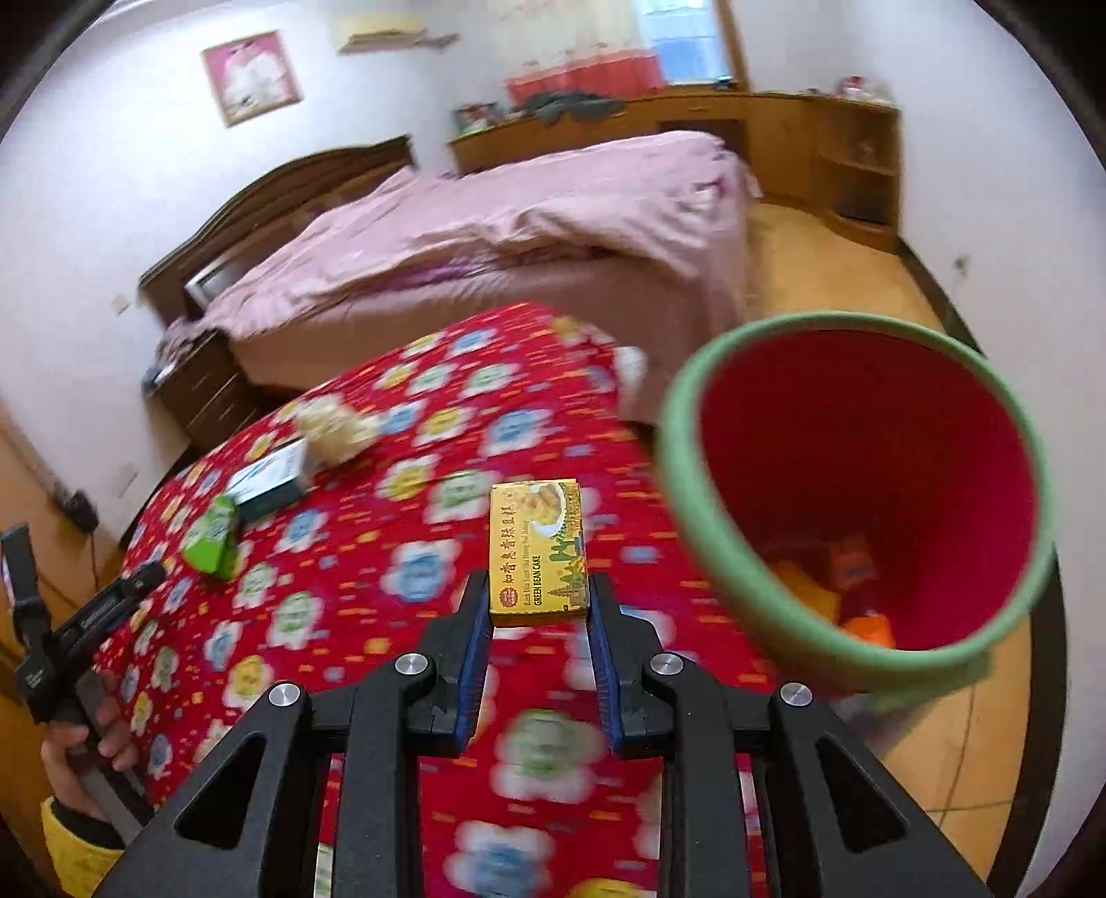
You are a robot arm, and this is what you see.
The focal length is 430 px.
Prompt: Quick one: depth of the yellow green bean cake box (metres)?
Response: 0.11 m

Prompt: What is the depth value of the red flowered cloth (metres)?
Response: 0.24 m

Prompt: Would a 0.059 m slot accommodate the yellow green bean cake box widthwise? (yes/no)
Response: yes

